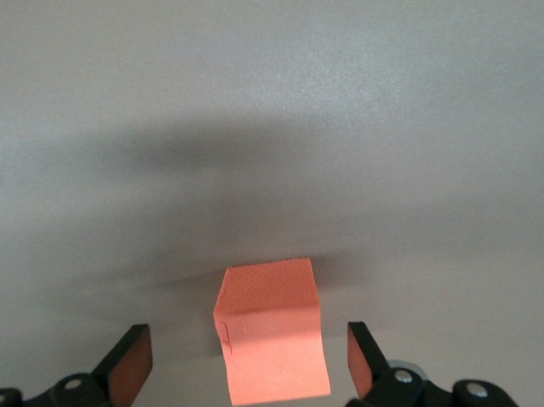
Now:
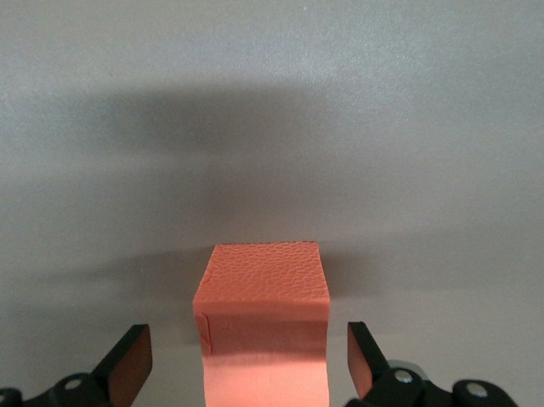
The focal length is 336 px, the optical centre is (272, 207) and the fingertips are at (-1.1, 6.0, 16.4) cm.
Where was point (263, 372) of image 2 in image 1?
[274, 366]
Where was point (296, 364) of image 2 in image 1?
[300, 356]
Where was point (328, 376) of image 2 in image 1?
[326, 365]
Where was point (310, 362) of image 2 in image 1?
[310, 353]
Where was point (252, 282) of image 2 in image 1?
[259, 294]
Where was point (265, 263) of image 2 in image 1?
[267, 279]
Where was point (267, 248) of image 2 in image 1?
[269, 266]
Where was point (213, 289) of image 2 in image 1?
[227, 302]
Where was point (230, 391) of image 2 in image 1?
[249, 384]
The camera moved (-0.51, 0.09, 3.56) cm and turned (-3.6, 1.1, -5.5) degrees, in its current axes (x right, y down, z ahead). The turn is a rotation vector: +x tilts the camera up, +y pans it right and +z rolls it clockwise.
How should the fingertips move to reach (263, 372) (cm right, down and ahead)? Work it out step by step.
Match in image 1: (274, 366)
Lens distortion: small
Corrected for the turn = (274, 366) rotated by (3.6, -1.1, 5.5) degrees = (254, 340)
Shift in y = 340 - 372 = -32 px
Pixels from centre = 340 - 207 = 133 px
Depth = (focal length · move down - pixels from centre · move ahead) / shift = (336 · 0.09 - 133 · 3.56) / (-32) = (30.24 - 473.48) / (-32) = -443.24 / (-32) = 13.9 cm
Right of the camera = (x - centre x) · depth / focal length = (263 - 272) · 13.9 / 336 = -0.4 cm
Down from the camera = (y - centre y) · depth / focal length = (372 - 207) · 13.9 / 336 = 6.8 cm
From the fingertips = (right, down, depth) - fingertips = (-0.4, 6.8, 13.9) - (-1.1, 6.0, 16.4) = (0.7, 0.8, -2.5) cm
If I closed now, would that point be between the fingertips? maybe
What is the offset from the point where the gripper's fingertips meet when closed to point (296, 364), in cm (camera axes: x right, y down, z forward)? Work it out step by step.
Match in image 1: (300, 356)
Lens distortion: small
Corrected for the turn = (300, 356) rotated by (3.6, -1.1, 5.5) degrees = (280, 333)
Shift in y = 333 - 364 = -31 px
Pixels from centre = 333 - 207 = 126 px
Depth = (focal length · move down - pixels from centre · move ahead) / shift = (336 · 0.09 - 126 · 3.56) / (-31) = (30.24 - 448.56) / (-31) = -418.32 / (-31) = 13.5 cm
Right of the camera = (x - centre x) · depth / focal length = (296 - 272) · 13.5 / 336 = 1.0 cm
Down from the camera = (y - centre y) · depth / focal length = (364 - 207) · 13.5 / 336 = 6.3 cm
From the fingertips = (right, down, depth) - fingertips = (1.0, 6.3, 13.5) - (-1.1, 6.0, 16.4) = (2.1, 0.3, -2.9) cm
If I closed now, would that point be between the fingertips? maybe
